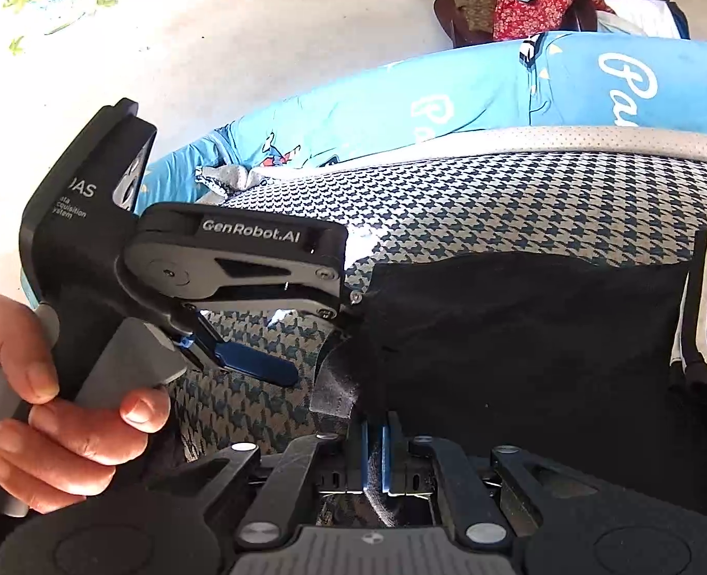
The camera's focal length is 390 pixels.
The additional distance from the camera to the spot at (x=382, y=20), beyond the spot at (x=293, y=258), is 110 cm.
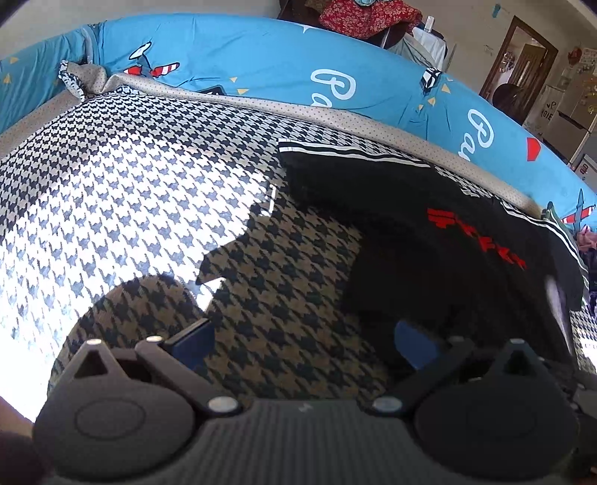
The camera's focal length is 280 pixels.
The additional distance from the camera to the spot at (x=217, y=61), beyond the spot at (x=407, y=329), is 27 cm.
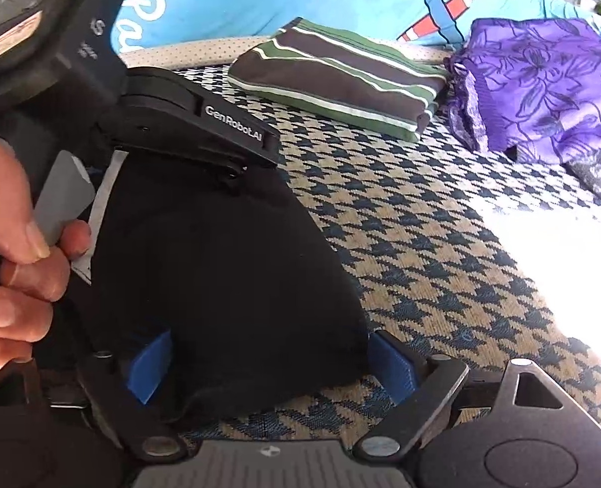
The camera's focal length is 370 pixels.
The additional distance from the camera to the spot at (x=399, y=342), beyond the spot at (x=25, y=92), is 4 cm.
